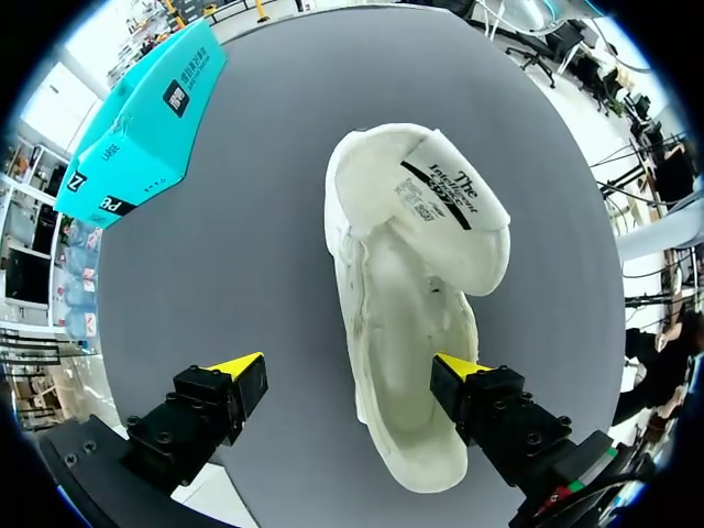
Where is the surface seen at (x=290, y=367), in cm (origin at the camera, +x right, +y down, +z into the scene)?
(-5.8, 9.6, 20.9)

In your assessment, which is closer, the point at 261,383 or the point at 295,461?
the point at 261,383

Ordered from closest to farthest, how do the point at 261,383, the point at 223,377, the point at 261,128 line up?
1. the point at 223,377
2. the point at 261,383
3. the point at 261,128

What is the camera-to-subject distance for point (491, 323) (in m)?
0.200

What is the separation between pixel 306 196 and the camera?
236 mm

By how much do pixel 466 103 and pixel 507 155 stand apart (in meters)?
0.102

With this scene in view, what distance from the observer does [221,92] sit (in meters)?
0.292

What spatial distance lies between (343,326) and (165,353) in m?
0.246

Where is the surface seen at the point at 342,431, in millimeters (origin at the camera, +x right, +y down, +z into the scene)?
(-7, 164, 194)

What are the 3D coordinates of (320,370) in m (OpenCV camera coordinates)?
(-0.028, 0.096, 0.207)

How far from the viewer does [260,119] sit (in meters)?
0.264

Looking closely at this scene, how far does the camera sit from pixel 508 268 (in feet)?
0.680

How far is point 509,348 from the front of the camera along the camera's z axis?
0.635ft

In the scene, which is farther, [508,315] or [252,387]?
[508,315]

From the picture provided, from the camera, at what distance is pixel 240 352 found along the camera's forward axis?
0.705ft

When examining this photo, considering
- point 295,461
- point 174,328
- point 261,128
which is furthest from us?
point 261,128

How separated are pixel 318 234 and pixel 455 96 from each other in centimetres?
29.5

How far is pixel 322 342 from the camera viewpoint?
0.211 m

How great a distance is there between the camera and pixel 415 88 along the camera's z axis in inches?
10.00

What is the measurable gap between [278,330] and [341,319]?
2.50 inches

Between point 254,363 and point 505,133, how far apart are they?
0.383 meters

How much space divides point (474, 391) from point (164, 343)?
1.096ft

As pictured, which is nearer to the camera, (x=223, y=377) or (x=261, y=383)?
(x=223, y=377)
